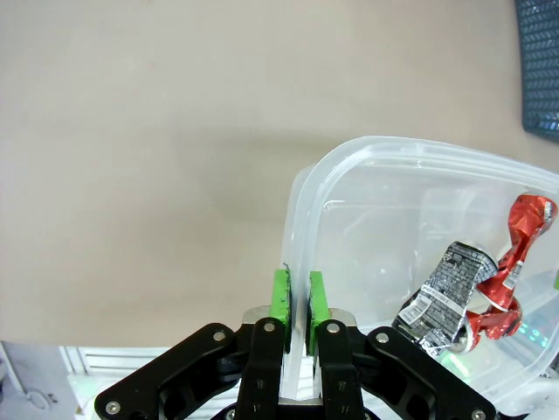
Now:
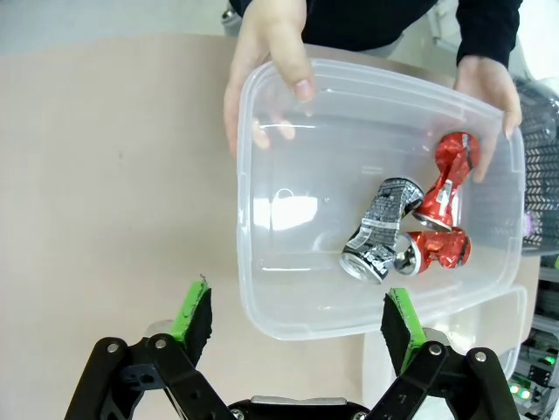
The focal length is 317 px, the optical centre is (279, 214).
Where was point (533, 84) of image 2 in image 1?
out of view
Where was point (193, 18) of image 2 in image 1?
out of view
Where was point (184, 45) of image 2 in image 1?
out of view
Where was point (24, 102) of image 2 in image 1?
out of view
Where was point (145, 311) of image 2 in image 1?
[165, 163]
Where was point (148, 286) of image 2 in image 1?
[170, 131]
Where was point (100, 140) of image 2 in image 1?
out of view
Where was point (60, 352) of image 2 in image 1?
[60, 226]
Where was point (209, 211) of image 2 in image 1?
[247, 44]
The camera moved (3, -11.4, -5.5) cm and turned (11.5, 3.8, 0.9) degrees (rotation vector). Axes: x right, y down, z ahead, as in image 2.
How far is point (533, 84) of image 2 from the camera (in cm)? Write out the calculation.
Match in image 1: out of view, so can't triangulate
Depth by eye ≈ 42.2 cm
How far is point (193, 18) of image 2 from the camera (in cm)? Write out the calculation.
Match in image 1: out of view, so can't triangulate
Depth by eye ≈ 116.7 cm
